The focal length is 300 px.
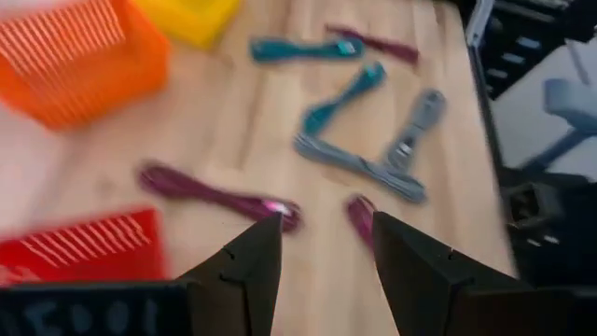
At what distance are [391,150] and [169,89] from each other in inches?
10.92

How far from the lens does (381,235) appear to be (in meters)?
0.10

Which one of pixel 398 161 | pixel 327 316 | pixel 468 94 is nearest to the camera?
pixel 327 316

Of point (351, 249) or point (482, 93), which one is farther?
point (482, 93)

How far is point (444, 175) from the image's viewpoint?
382 mm

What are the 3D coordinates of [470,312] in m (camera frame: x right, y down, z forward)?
(0.030, 0.025, 0.054)

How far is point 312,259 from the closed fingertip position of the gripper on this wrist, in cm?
20.4

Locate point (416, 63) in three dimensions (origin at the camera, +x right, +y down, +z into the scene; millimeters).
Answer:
(177, -166, 463)

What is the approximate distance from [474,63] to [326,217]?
38.0 centimetres

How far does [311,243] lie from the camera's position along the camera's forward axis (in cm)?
30.9

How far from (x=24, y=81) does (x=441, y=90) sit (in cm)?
52.0

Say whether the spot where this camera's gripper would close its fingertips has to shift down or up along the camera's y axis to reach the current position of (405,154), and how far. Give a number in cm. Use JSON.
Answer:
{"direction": "up", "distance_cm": 4.0}

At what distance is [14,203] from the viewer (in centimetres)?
26.7

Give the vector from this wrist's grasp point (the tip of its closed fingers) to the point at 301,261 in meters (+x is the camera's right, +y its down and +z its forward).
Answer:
(-0.010, 0.070, 0.189)

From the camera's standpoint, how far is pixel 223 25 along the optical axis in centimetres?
41.4

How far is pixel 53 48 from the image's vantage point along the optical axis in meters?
0.32

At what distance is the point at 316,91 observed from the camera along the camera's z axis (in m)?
0.40

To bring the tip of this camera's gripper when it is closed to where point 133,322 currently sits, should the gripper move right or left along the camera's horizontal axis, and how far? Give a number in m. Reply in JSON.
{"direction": "left", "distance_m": 0.030}

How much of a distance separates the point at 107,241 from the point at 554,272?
0.46 m

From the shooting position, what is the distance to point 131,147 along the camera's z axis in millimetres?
312

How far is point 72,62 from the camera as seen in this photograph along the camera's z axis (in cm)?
33.9

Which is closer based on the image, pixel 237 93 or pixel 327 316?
pixel 327 316

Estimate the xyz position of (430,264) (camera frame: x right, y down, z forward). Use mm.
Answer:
(29, 21, 67)

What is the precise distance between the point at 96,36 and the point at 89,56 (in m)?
0.02

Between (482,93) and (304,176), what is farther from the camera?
(482,93)

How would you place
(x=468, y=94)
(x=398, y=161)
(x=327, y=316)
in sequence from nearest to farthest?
(x=327, y=316)
(x=398, y=161)
(x=468, y=94)

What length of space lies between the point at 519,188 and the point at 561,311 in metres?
0.40
